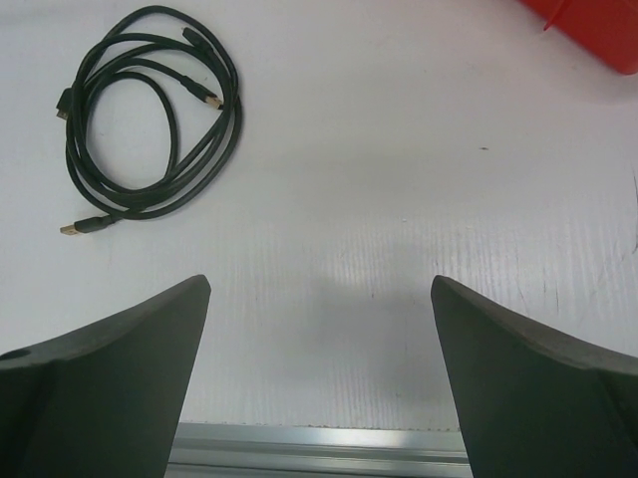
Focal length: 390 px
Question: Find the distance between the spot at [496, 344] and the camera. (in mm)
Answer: Roughly 95 mm.

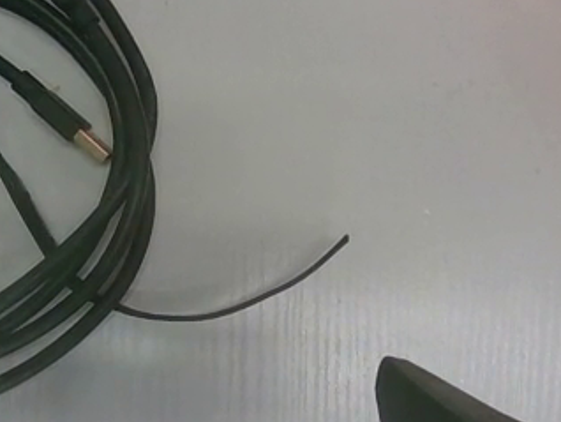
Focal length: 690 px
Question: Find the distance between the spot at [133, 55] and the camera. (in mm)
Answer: Roughly 230 mm.

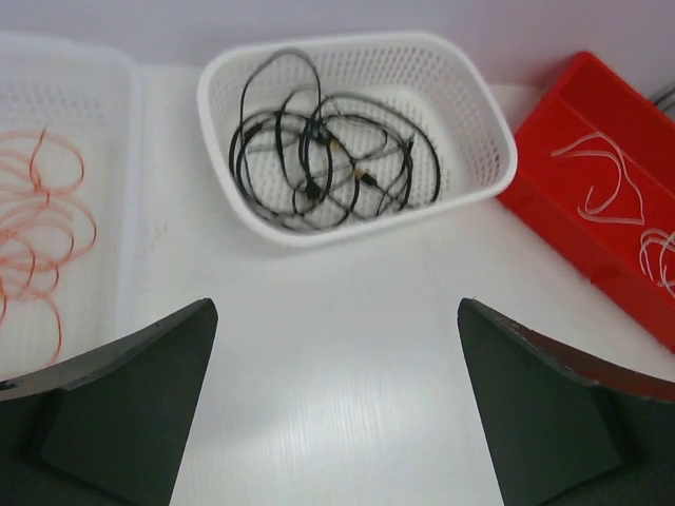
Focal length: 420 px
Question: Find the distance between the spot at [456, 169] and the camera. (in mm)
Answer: Roughly 574 mm.

